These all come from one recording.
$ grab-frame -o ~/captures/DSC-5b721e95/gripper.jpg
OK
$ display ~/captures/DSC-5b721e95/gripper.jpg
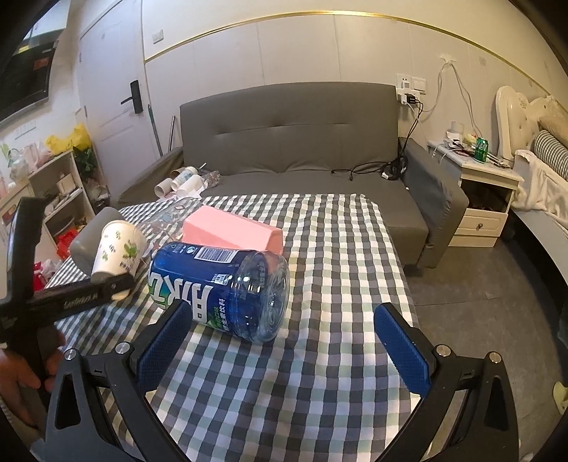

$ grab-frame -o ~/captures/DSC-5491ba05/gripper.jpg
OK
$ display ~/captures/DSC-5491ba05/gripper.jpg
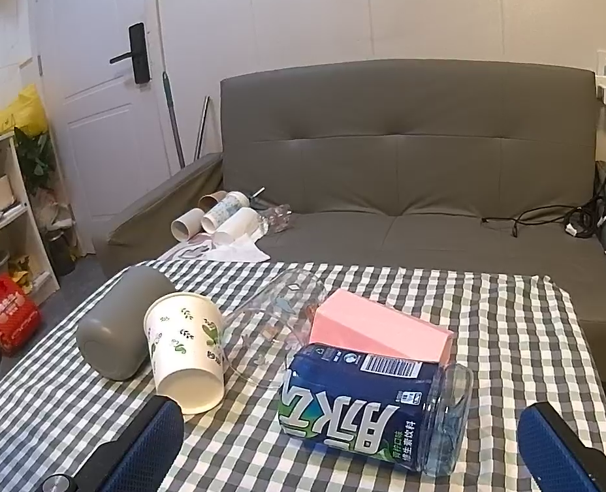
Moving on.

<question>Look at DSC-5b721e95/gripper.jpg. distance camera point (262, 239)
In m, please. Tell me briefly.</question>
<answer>Looks like 0.196 meters.</answer>
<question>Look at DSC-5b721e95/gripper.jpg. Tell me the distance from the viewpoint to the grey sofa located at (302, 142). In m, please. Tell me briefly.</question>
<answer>I'd say 0.971 meters.</answer>
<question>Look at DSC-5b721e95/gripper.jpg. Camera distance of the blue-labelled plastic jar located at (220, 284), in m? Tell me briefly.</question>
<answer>It's roughly 0.135 meters from the lens.</answer>
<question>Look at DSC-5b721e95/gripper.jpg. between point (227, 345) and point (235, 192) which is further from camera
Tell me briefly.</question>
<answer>Probably point (235, 192).</answer>
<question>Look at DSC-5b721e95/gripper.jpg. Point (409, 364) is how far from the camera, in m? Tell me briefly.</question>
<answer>The camera is 0.064 meters from point (409, 364).</answer>
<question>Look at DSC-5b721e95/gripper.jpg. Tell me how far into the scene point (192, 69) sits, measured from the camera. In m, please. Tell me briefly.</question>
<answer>I'd say 0.907 meters.</answer>
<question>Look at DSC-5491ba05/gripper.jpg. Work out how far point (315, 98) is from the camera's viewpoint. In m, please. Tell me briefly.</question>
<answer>Roughly 1.155 meters from the viewpoint.</answer>
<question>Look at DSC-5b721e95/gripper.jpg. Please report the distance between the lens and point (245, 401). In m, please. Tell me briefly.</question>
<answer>0.121 meters from the camera.</answer>
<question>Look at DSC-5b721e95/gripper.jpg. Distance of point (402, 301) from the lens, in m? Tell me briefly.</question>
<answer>Roughly 0.178 meters.</answer>
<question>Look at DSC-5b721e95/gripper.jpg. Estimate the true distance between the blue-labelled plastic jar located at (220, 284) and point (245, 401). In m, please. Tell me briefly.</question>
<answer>Close to 0.087 meters.</answer>
